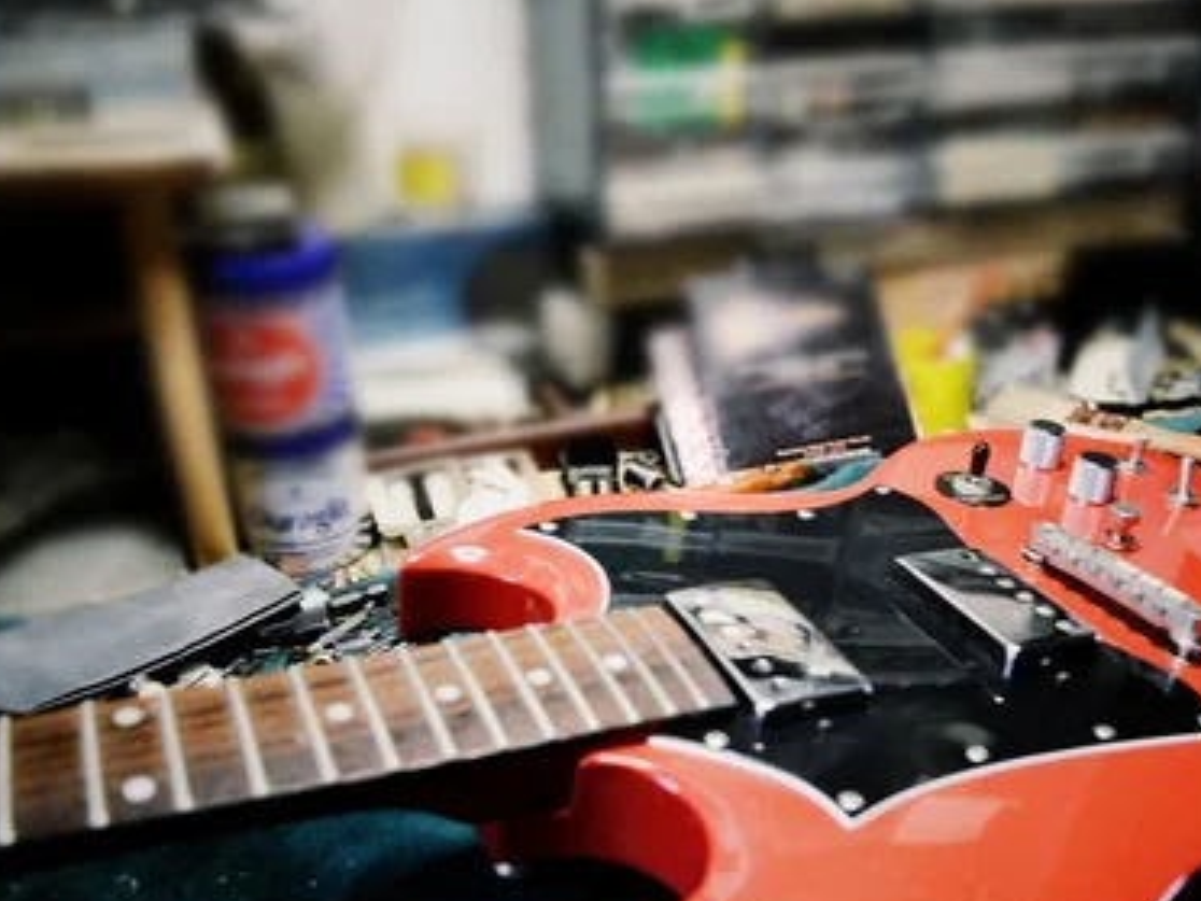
How far does the camera sit from the plastic container at (285, 398)?
(a) 433 mm
(b) 223 mm
(c) 842 mm
(d) 115 mm
c
